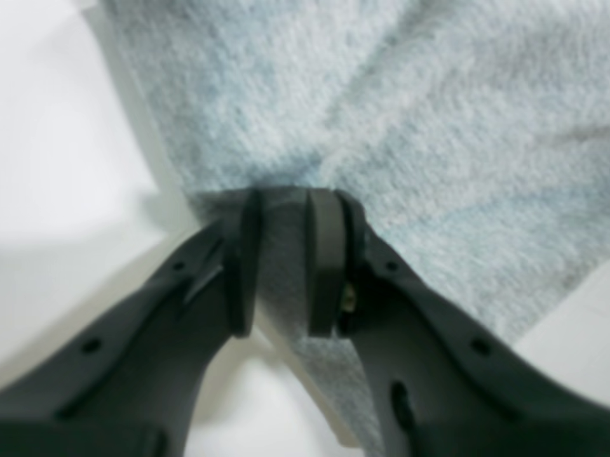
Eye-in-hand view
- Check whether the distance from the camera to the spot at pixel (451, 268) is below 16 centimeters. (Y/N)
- Y
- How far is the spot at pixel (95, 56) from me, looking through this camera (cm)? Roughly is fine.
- It's about 9 centimeters away.
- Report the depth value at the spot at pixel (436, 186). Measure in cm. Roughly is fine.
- The camera is 12 centimeters from the spot at pixel (436, 186).
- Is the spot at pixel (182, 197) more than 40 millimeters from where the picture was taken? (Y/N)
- Y
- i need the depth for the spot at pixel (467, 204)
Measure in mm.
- Somewhere near 127 millimeters.
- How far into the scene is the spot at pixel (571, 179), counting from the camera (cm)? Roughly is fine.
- I'd say 14 centimeters.
